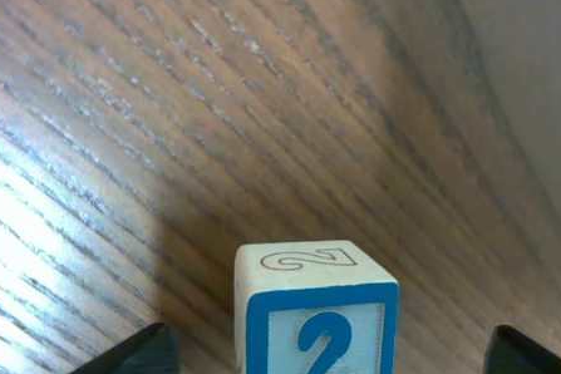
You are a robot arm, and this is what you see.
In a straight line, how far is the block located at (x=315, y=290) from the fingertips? Roughly 1.1 in.
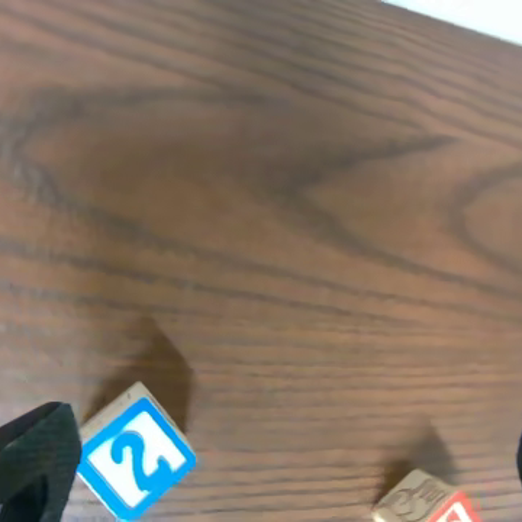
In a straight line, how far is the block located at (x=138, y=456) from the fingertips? Roughly 3.2 in.
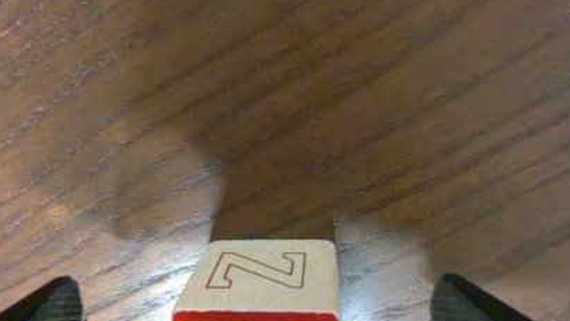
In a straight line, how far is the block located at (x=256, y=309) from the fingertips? Roughly 0.7 in.
